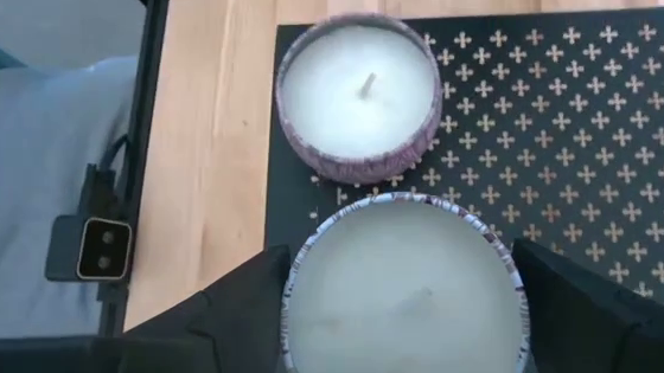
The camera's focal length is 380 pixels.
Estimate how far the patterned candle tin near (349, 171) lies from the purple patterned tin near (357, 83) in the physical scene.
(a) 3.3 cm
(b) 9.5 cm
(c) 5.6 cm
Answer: (a)
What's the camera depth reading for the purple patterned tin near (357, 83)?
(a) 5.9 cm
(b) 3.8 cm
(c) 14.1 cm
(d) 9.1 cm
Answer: (c)
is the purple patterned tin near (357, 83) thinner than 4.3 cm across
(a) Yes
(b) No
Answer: (b)
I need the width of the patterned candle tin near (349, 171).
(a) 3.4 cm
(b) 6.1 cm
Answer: (b)
